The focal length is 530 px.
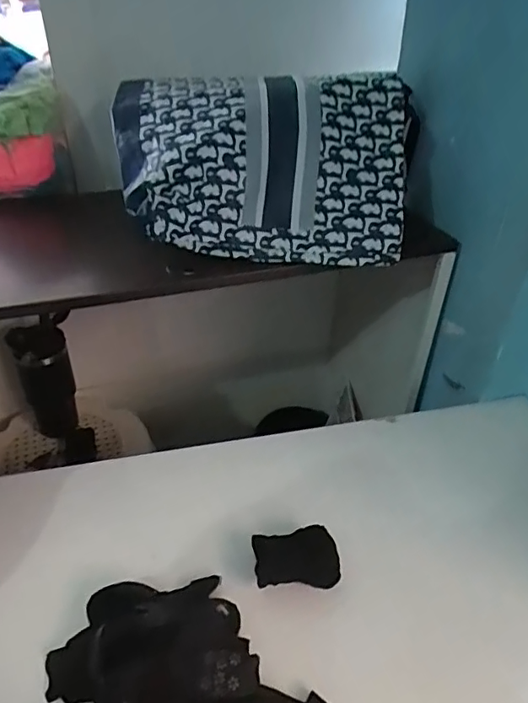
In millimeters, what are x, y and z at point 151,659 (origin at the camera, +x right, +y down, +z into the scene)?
(-102, 279, 481)

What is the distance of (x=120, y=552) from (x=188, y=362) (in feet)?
1.893

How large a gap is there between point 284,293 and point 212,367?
24.7 cm

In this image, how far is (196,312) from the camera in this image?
3.365 ft

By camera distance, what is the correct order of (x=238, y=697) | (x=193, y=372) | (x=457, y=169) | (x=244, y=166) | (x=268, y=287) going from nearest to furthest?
1. (x=238, y=697)
2. (x=244, y=166)
3. (x=457, y=169)
4. (x=268, y=287)
5. (x=193, y=372)

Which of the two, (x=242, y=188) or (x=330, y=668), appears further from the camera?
(x=242, y=188)

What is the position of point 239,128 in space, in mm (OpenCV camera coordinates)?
(-30, -277, 661)

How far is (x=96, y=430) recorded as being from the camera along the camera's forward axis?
1.015m

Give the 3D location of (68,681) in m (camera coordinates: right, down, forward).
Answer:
(-0.179, 0.302, 0.487)

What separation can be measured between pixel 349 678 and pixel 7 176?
32.95 inches

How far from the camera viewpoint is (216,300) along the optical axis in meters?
1.017

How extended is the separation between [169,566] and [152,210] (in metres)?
0.420

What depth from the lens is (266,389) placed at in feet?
4.150

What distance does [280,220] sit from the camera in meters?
0.691

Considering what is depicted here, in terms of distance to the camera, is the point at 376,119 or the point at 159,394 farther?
the point at 159,394

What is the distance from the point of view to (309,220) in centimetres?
69.7

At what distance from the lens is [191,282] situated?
67.1 centimetres

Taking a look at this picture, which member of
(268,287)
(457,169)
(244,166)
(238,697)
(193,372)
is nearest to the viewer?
(238,697)

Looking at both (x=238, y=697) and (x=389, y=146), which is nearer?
(x=238, y=697)

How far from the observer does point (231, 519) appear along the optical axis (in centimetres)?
62.1

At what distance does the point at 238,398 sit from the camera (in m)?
1.270

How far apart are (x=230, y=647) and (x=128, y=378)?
2.344ft

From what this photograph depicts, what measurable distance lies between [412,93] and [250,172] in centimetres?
31.1
